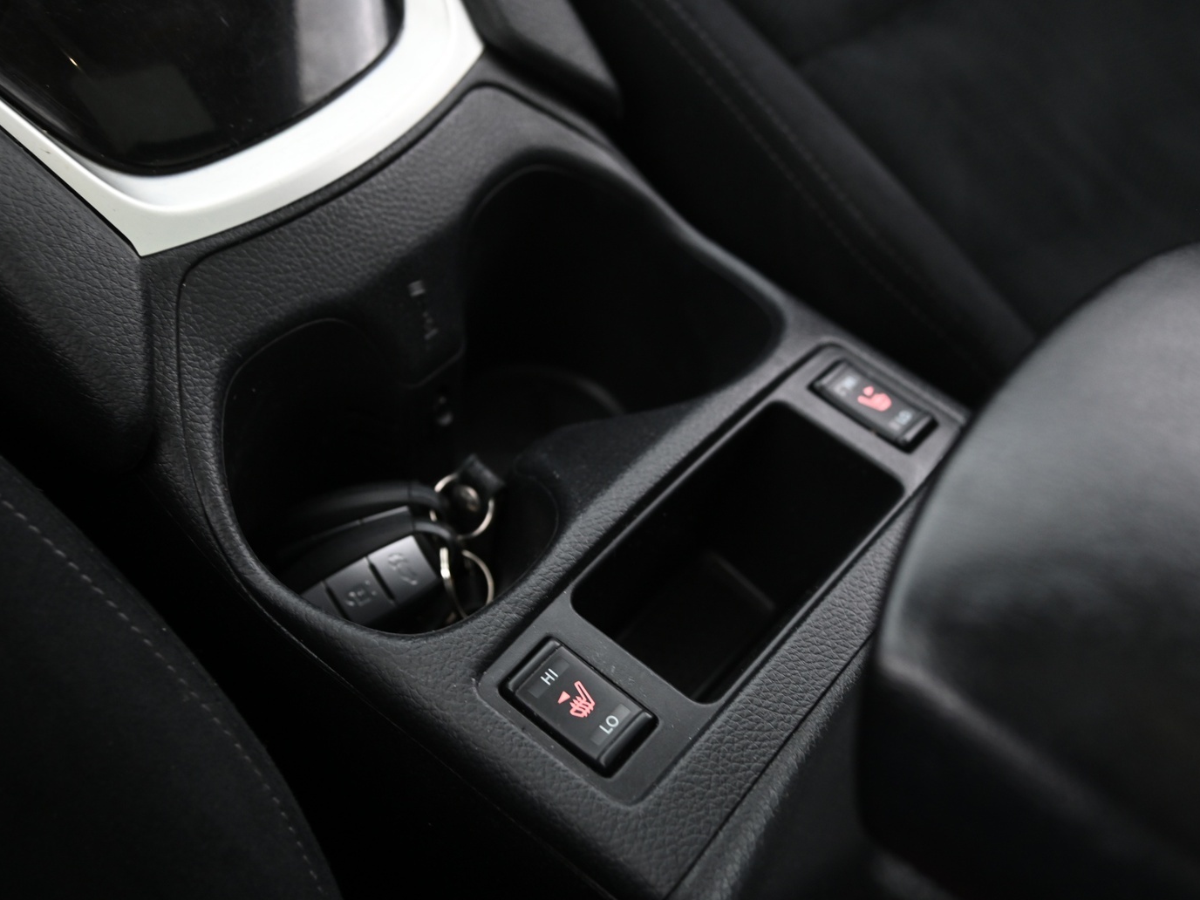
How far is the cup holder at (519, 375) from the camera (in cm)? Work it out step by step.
Endpoints: (271, 574), (652, 222)
Real size ≈ 16.3 cm
Apparent size = √((652 - 271)² + (574 - 222)²) = 519 px
Focal length ≈ 1730 px
Distance from the camera = focal length · real size / apparent size = 1730 · 16.3 / 519 = 54.3 cm
